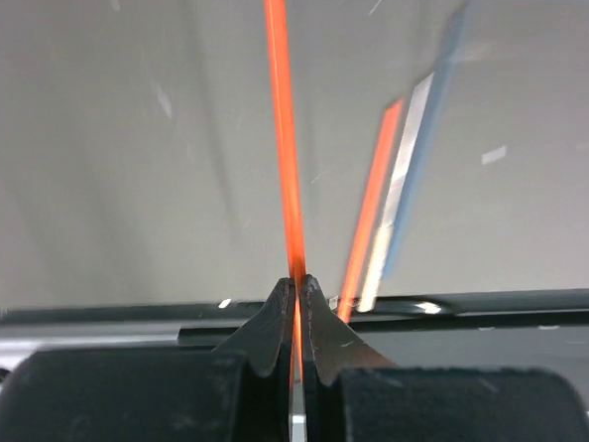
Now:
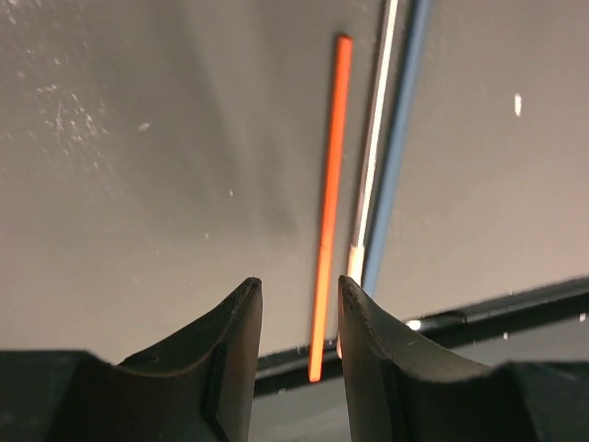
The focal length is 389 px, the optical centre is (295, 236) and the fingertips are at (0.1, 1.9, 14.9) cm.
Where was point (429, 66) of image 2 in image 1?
[444, 124]
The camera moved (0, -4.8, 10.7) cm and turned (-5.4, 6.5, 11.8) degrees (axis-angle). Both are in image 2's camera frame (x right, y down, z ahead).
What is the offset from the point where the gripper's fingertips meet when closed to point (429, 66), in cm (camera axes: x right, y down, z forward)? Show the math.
In image 1: (444, 124)
Lens distortion: small
Corrected for the turn = (444, 124) rotated by (5.4, -6.5, -11.8) degrees = (370, 64)
Parallax in x = 370 - 429 = -59 px
Pixels from centre = 370 - 295 = 75 px
Depth = (focal length · move right - pixels from centre · move ahead) / parallax = (389 · 0 - 75 · 10.7) / (-59) = (0 - 802.5) / (-59) = -802.5 / (-59) = 13.6 cm
Right of the camera = (x - centre x) · depth / focal length = (429 - 295) · 13.6 / 389 = 4.7 cm
Down from the camera = (y - centre y) · depth / focal length = (66 - 236) · 13.6 / 389 = -5.9 cm
Offset = (right, down, depth) - fingertips = (4.7, -5.9, 13.6) - (0.1, 1.9, 14.9) = (4.6, -7.8, -1.3) cm
Is that point where the fingertips would close? no
